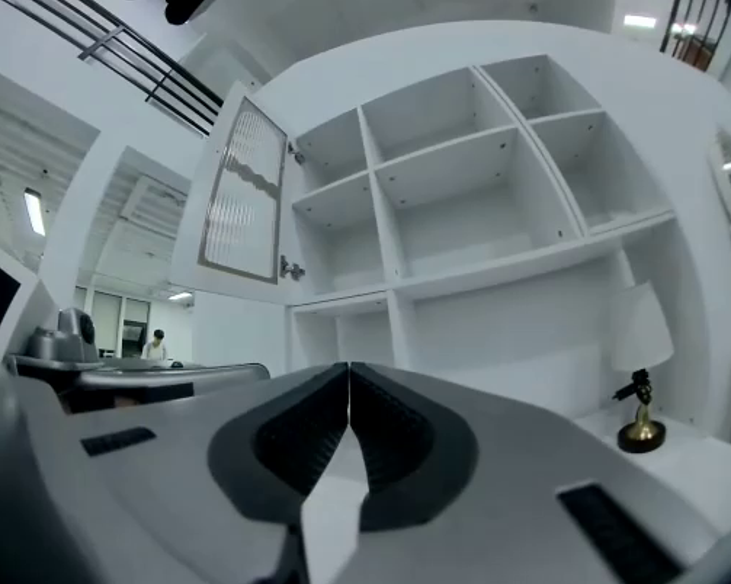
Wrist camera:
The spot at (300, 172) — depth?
696 millimeters
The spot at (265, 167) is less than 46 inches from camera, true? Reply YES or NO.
YES
